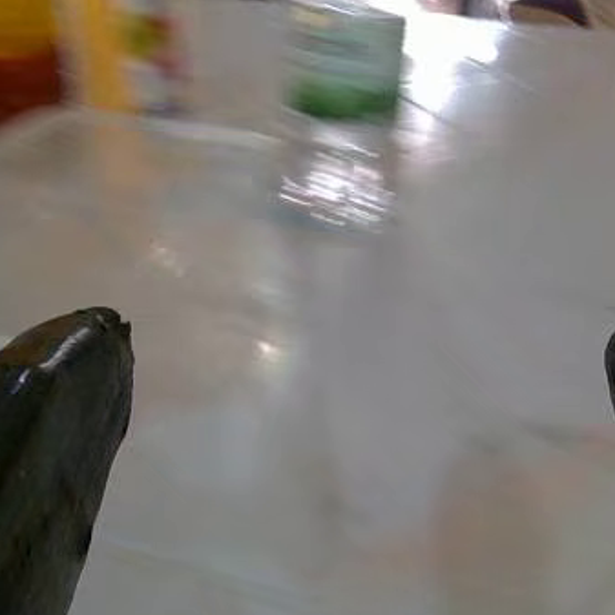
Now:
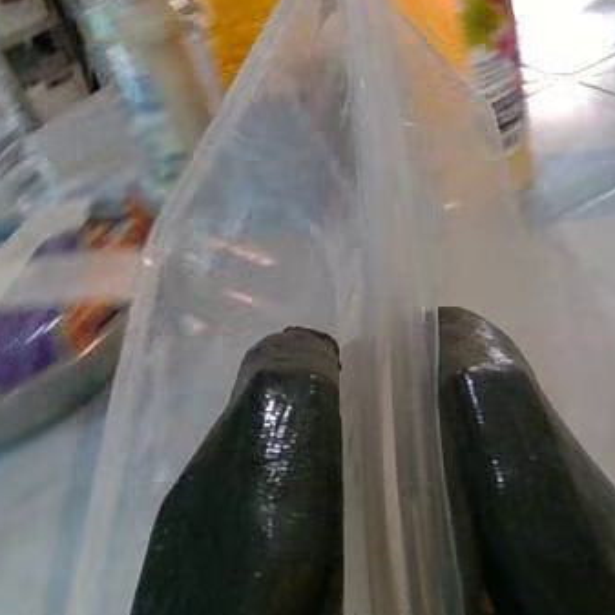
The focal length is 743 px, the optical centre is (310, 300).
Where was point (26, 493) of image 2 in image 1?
out of view
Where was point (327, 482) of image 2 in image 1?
on the gripper
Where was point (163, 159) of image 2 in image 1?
out of view
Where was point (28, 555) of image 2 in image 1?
out of view
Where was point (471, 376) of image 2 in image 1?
on the gripper
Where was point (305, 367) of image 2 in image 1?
on the gripper
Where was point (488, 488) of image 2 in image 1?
on the gripper
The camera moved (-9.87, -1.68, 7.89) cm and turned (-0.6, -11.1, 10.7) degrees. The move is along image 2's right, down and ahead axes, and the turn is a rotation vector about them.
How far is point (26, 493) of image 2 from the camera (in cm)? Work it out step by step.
Same point in image 1: out of view, so can't triangulate
Estimated depth ≈ 22.4 cm
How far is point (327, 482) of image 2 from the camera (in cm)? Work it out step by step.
Same point in image 1: it moves with the camera, so can't triangulate
Estimated depth ≈ 6.4 cm
